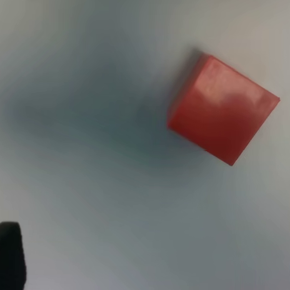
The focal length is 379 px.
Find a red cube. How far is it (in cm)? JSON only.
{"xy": [223, 109], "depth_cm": 18.1}
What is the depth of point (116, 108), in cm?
21.5
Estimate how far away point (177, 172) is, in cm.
22.2
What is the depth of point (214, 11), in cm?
19.9
